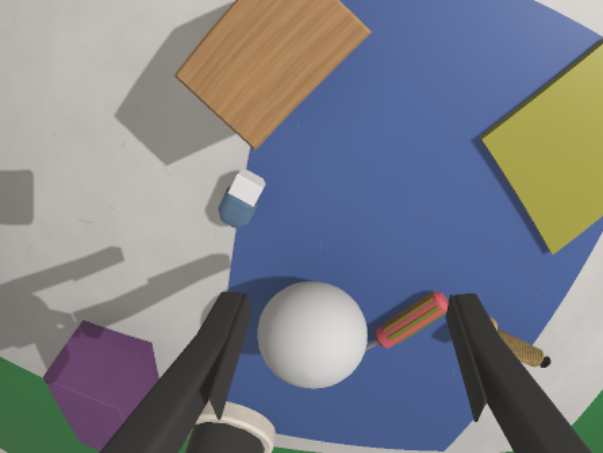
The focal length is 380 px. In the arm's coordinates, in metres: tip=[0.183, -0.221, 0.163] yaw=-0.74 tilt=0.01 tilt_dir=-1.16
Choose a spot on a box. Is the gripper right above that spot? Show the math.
Box: at (100, 380)
Where the gripper would land: (347, 184)
Error right in the image: about -0.186 m
Error up in the image: about -0.139 m
Image right, in the arm's axes = (cos(yaw), sin(yaw)) = (cos(-0.74), sin(-0.74)) = (0.738, -0.674)
Image up, in the arm's axes = (-sin(yaw), cos(yaw)) = (0.674, 0.738)
Move = error right * image right + error up * image up = -0.186 * (0.738, -0.674) + (-0.139) * (0.674, 0.738) = (-0.231, 0.023) m
New position = tip + move = (0.183, -0.221) + (-0.231, 0.023) = (-0.048, -0.198) m
Length of the move = sqrt((-0.231)^2 + 0.023^2) = 0.232 m
Lined up (within 0.02 m)? 0.232 >= 0.02, so no
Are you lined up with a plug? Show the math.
Plug: at (241, 199)
Where the gripper would land: (347, 184)
Error right in the image: about -0.059 m
Error up in the image: about -0.004 m
Image right, in the arm's axes = (cos(yaw), sin(yaw)) = (cos(-0.74), sin(-0.74)) = (0.738, -0.674)
Image up, in the arm's axes = (-sin(yaw), cos(yaw)) = (0.674, 0.738)
Move = error right * image right + error up * image up = -0.059 * (0.738, -0.674) + (-0.004) * (0.674, 0.738) = (-0.046, 0.037) m
New position = tip + move = (0.183, -0.221) + (-0.046, 0.037) = (0.137, -0.184) m
Length of the move = sqrt((-0.046)^2 + 0.037^2) = 0.059 m
Lined up (within 0.02 m)? 0.059 >= 0.02, so no
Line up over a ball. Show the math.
Ball: at (312, 334)
Where the gripper would land: (347, 184)
Error right in the image: about -0.018 m
Error up in the image: about -0.061 m
Image right, in the arm's axes = (cos(yaw), sin(yaw)) = (cos(-0.74), sin(-0.74)) = (0.738, -0.674)
Image up, in the arm's axes = (-sin(yaw), cos(yaw)) = (0.674, 0.738)
Move = error right * image right + error up * image up = -0.018 * (0.738, -0.674) + (-0.061) * (0.674, 0.738) = (-0.054, -0.033) m
New position = tip + move = (0.183, -0.221) + (-0.054, -0.033) = (0.129, -0.254) m
Length of the move = sqrt((-0.054)^2 + (-0.033)^2) = 0.063 m
Already lined up (within 0.02 m)? 0.063 >= 0.02, so no
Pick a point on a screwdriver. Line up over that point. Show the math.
Screwdriver: at (411, 319)
Where the gripper would land: (347, 184)
Error right in the image: about 0.043 m
Error up in the image: about -0.091 m
Image right, in the arm's axes = (cos(yaw), sin(yaw)) = (cos(-0.74), sin(-0.74)) = (0.738, -0.674)
Image up, in the arm's axes = (-sin(yaw), cos(yaw)) = (0.674, 0.738)
Move = error right * image right + error up * image up = 0.043 * (0.738, -0.674) + (-0.091) * (0.674, 0.738) = (-0.030, -0.096) m
New position = tip + move = (0.183, -0.221) + (-0.030, -0.096) = (0.153, -0.317) m
Length of the move = sqrt((-0.030)^2 + (-0.096)^2) = 0.101 m
Already lined up (within 0.02 m)? 0.101 >= 0.02, so no
